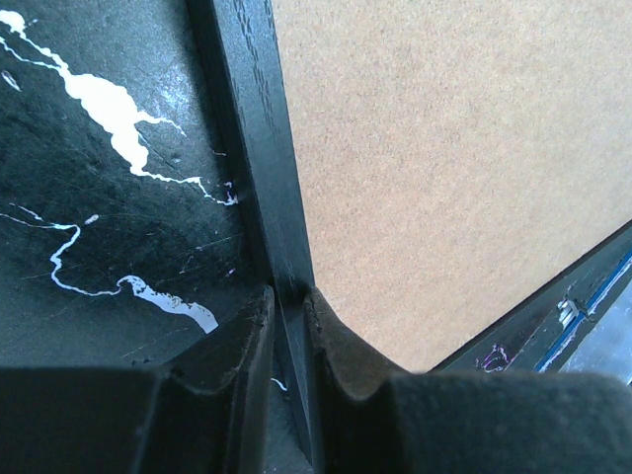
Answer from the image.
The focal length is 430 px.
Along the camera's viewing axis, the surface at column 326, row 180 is 14cm out.
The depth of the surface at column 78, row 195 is 10cm.
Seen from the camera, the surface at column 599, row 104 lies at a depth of 22cm.
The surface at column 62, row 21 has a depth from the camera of 9cm.
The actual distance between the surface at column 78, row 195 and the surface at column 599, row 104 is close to 24cm.
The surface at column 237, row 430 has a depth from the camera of 6cm.
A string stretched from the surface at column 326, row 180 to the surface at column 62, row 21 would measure 8cm.
